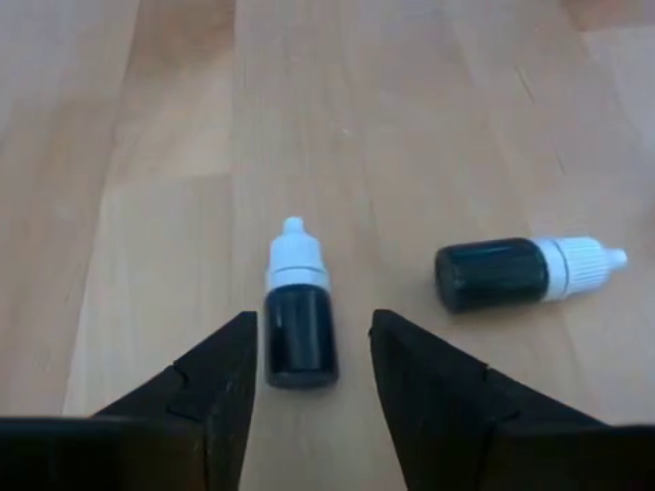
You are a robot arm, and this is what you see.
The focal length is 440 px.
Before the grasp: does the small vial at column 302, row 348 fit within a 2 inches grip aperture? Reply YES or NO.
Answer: YES
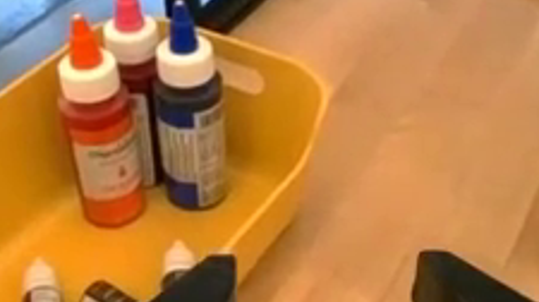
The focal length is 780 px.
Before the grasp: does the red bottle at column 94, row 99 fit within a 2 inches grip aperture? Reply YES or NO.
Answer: YES
